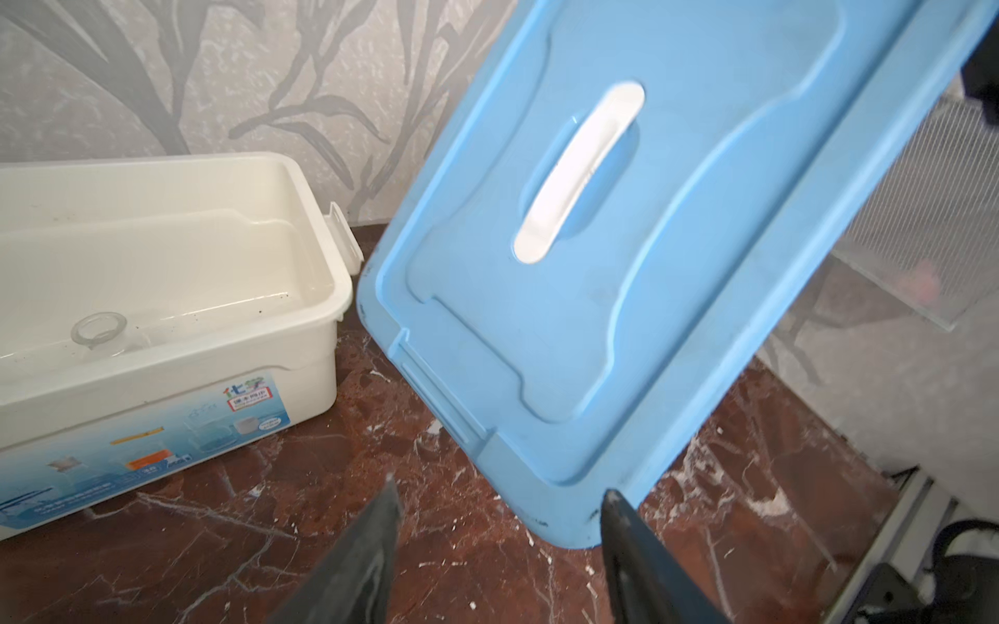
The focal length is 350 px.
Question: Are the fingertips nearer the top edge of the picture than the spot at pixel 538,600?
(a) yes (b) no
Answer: a

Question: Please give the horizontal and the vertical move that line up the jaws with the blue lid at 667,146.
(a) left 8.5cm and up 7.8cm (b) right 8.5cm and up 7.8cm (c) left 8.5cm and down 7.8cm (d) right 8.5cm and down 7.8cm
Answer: b

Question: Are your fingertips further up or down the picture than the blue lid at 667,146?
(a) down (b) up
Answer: a

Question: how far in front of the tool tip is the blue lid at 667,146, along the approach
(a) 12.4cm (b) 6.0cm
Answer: a

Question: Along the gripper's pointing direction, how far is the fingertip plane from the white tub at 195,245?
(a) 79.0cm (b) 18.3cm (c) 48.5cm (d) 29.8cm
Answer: d

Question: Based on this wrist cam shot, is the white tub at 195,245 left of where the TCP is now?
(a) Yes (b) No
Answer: a

